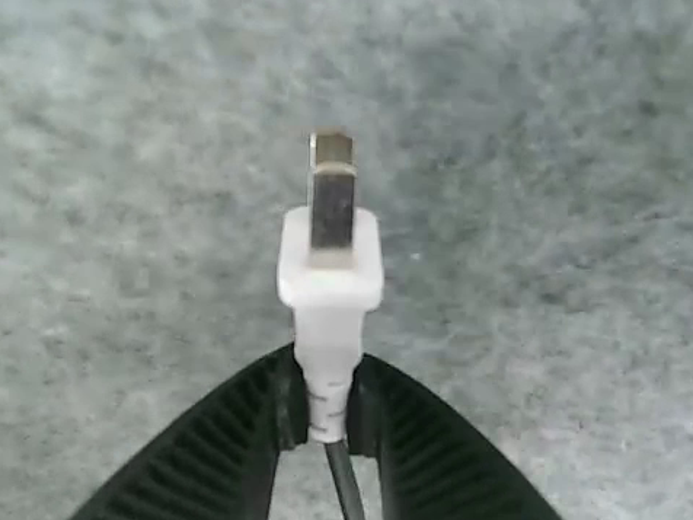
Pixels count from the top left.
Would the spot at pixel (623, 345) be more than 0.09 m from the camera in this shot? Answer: yes
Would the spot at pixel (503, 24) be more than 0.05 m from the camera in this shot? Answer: yes
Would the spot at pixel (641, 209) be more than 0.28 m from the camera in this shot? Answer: no
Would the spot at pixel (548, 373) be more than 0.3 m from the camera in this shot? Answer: no
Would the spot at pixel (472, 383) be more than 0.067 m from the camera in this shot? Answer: yes
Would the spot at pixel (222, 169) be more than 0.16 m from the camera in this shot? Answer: no
